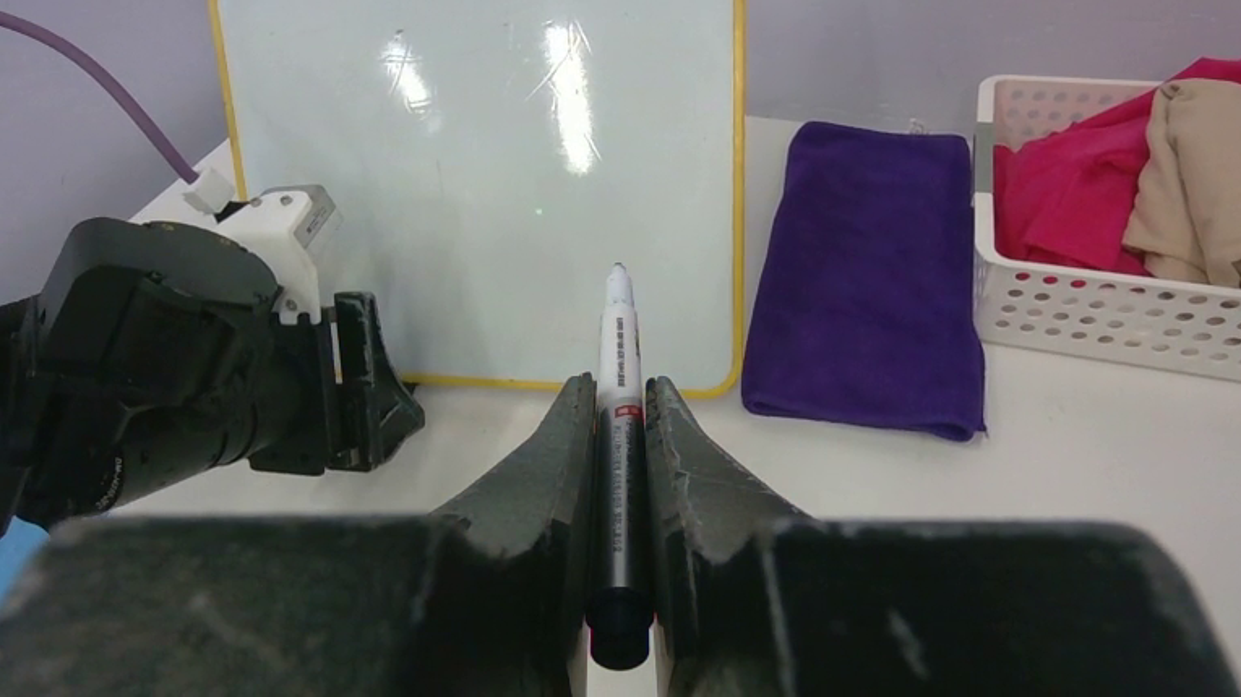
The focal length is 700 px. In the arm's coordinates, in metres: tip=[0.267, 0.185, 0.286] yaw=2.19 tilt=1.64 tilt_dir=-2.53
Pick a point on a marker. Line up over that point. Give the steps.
Marker: at (620, 579)
Where the gripper would land: (621, 389)
Offset right in the image ≈ 0.004 m
Offset up in the image ≈ -0.051 m
Image right, in the arm's axes = (cos(yaw), sin(yaw)) = (cos(2.19), sin(2.19)) = (-0.580, 0.814)
Image up, in the arm's axes = (-sin(yaw), cos(yaw)) = (-0.814, -0.580)
Move = offset right × image right + offset up × image up = 0.004 × (-0.580, 0.814) + (-0.051) × (-0.814, -0.580) = (0.039, 0.033) m
New position = tip + move = (0.267, 0.185) + (0.039, 0.033) = (0.306, 0.218) m
Length of the move = √(0.039² + 0.033²) = 0.051 m
Already lined up (within 0.02 m)? 0.051 ≥ 0.02, so no
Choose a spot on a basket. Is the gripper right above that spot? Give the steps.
Basket: at (1189, 328)
Where the gripper would land: (621, 389)
Offset right in the image ≈ 0.300 m
Offset up in the image ≈ 0.179 m
Image right, in the arm's axes = (cos(yaw), sin(yaw)) = (cos(2.19), sin(2.19)) = (-0.580, 0.814)
Image up, in the arm's axes = (-sin(yaw), cos(yaw)) = (-0.814, -0.580)
Move = offset right × image right + offset up × image up = 0.300 × (-0.580, 0.814) + 0.179 × (-0.814, -0.580) = (-0.320, 0.140) m
New position = tip + move = (0.267, 0.185) + (-0.320, 0.140) = (-0.053, 0.325) m
Length of the move = √((-0.320)² + 0.140²) = 0.349 m
Lined up (within 0.02 m)? 0.349 ≥ 0.02, so no
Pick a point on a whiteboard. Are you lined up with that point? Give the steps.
Whiteboard: at (487, 80)
Where the gripper would land: (621, 389)
Offset right in the image ≈ -0.097 m
Offset up in the image ≈ 0.300 m
Image right, in the arm's axes = (cos(yaw), sin(yaw)) = (cos(2.19), sin(2.19)) = (-0.580, 0.814)
Image up, in the arm's axes = (-sin(yaw), cos(yaw)) = (-0.814, -0.580)
Move = offset right × image right + offset up × image up = -0.097 × (-0.580, 0.814) + 0.300 × (-0.814, -0.580) = (-0.188, -0.253) m
New position = tip + move = (0.267, 0.185) + (-0.188, -0.253) = (0.079, -0.068) m
Length of the move = √((-0.188)² + (-0.253)²) = 0.315 m
Lined up (within 0.02 m)? 0.315 ≥ 0.02, so no
